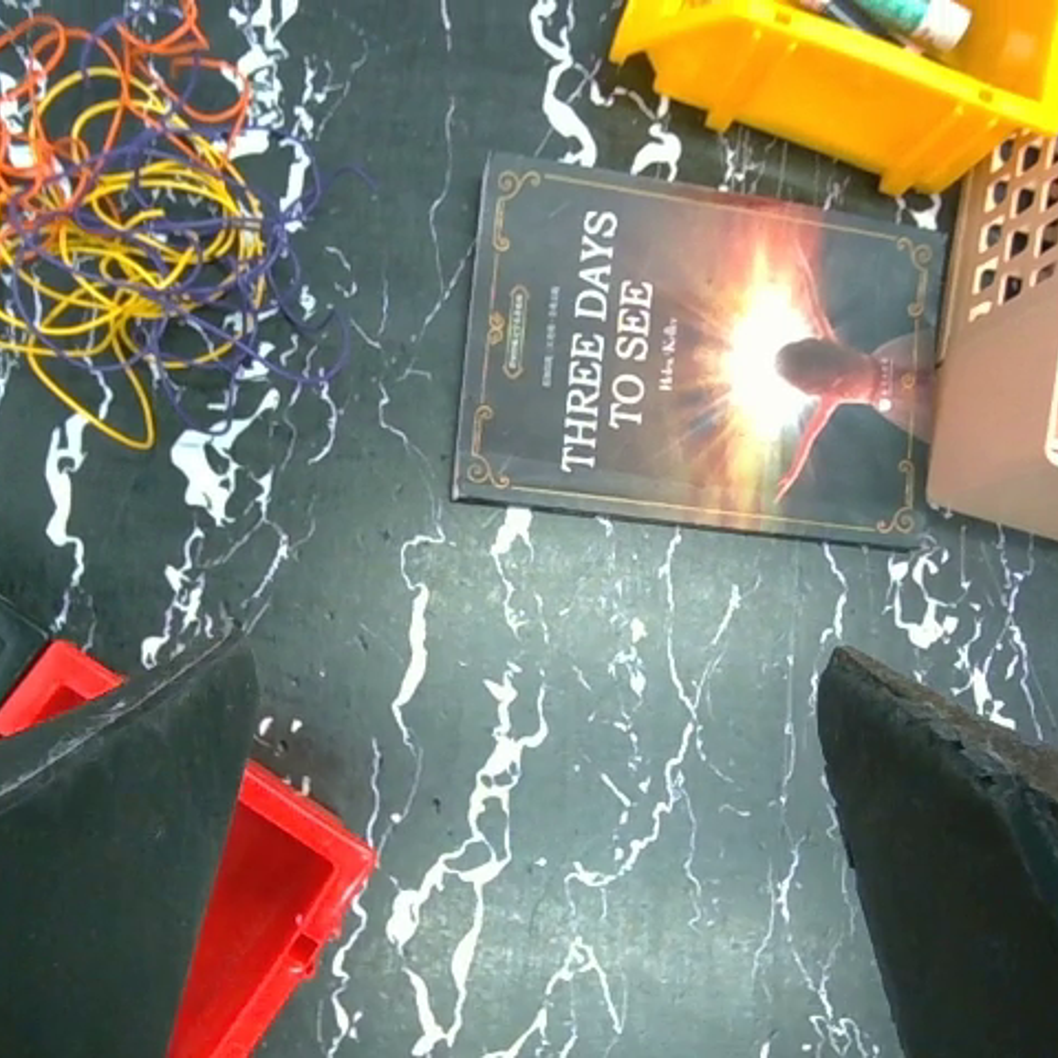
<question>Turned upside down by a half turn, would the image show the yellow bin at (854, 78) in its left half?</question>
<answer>yes</answer>
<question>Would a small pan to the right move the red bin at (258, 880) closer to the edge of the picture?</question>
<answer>yes</answer>
